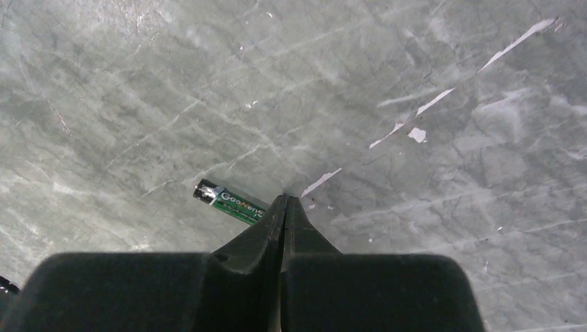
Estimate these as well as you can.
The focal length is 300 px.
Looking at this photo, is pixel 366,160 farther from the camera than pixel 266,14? yes
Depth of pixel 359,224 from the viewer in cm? About 15.4 centimetres.
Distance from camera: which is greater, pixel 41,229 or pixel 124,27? Looks like pixel 41,229.
